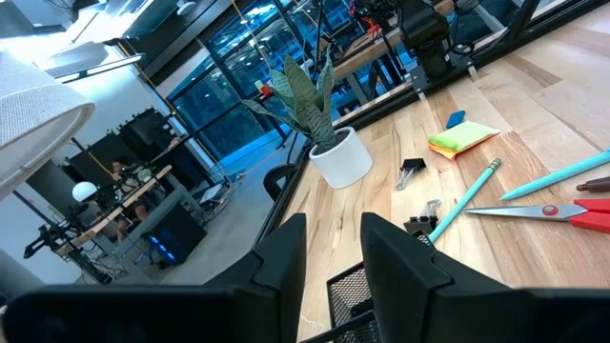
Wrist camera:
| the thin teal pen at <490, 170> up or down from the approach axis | Down. |
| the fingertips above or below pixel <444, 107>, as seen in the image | Below. |
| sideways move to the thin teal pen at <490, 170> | Right 20.6 centimetres. |
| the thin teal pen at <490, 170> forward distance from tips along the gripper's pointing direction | 24.9 centimetres. |
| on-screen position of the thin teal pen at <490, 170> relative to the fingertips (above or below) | Above. |
